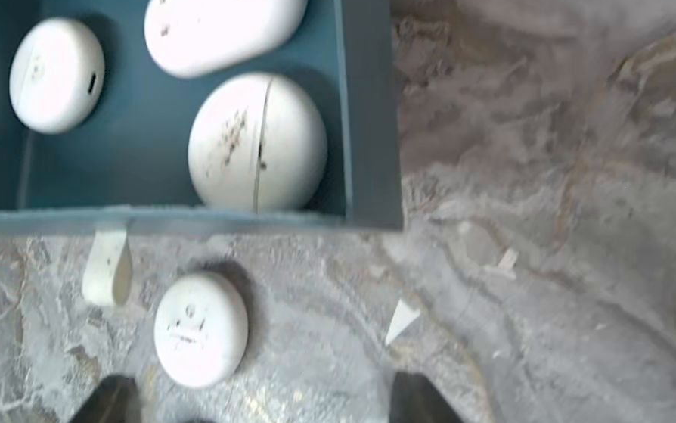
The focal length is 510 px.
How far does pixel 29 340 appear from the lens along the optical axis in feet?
1.024

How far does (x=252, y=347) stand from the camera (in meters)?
0.261

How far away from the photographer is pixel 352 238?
24.9 centimetres

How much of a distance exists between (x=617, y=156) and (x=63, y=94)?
0.228 metres

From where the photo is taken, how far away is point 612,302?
0.697 feet

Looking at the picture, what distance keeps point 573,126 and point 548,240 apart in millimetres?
45

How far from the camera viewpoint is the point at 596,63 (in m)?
0.222

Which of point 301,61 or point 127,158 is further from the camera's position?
point 127,158

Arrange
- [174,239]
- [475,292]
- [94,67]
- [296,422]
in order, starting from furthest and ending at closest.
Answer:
[174,239] → [296,422] → [475,292] → [94,67]

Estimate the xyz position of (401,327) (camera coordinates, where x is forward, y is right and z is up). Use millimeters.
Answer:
(237, 25, -44)

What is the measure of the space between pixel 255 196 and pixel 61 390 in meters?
0.218

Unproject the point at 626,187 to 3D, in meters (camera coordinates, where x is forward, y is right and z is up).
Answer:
(0.214, 0.109, 0.011)

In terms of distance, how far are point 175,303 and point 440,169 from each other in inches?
5.56

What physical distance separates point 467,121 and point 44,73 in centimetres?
19.0

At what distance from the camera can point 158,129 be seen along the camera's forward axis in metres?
0.201

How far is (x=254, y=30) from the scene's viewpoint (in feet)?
0.555

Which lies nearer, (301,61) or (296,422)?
(301,61)

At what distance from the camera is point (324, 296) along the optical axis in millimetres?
251

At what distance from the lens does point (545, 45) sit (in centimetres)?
22.9

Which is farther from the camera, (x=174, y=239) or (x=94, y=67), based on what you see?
(x=174, y=239)

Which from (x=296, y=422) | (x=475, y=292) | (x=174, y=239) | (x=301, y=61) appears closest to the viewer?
(x=301, y=61)

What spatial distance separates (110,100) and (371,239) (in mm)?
133

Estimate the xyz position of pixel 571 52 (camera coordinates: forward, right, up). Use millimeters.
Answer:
(225, 98, 65)
